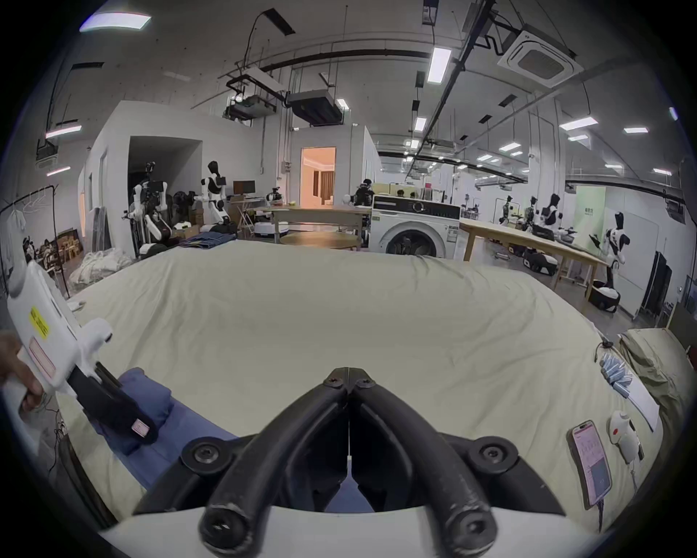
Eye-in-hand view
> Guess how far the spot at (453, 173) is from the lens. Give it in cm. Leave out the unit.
633.6
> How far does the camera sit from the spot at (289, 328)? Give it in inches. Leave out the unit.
15.5
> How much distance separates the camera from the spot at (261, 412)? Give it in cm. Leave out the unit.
21.9
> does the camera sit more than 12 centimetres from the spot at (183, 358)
yes
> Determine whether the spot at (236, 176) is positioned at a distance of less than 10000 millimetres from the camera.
yes
